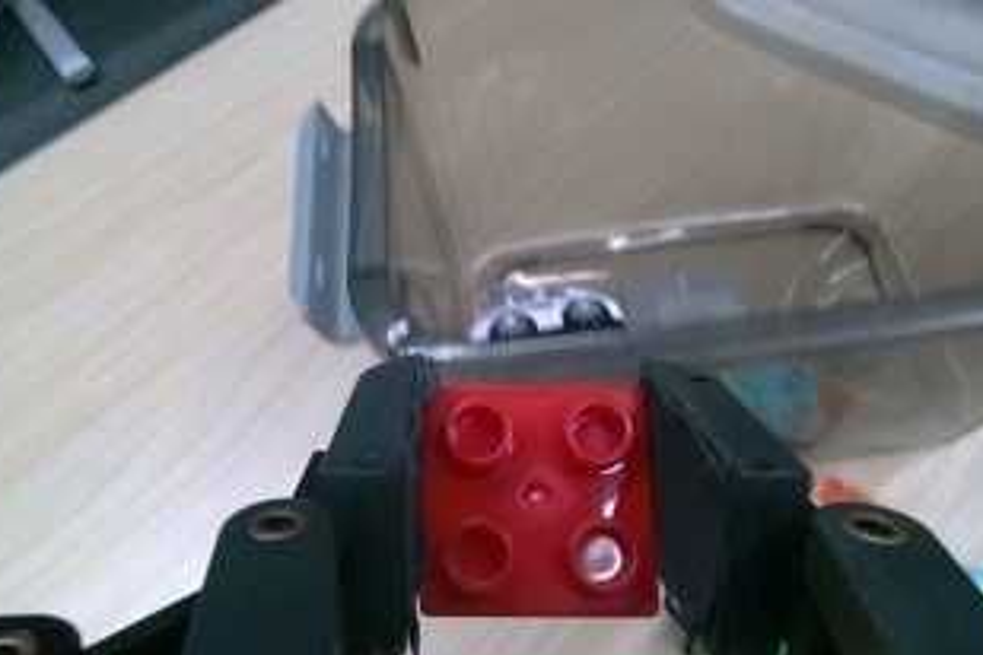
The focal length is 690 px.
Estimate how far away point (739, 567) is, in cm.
7.5
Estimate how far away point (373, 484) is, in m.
0.075
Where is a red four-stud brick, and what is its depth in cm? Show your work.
Pixel: (532, 507)
Opposite edges: (539, 386), (539, 615)
Span in the image = 615 - 386 = 229 px
Physical span: about 3.3 cm
Depth = focal length * physical span / span in the image = 690 * 3.3 / 229 = 9.9 cm
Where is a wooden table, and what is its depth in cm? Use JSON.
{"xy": [39, 383], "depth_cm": 32.8}
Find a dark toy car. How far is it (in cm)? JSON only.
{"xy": [548, 316], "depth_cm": 26.0}
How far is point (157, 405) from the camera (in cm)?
31.4
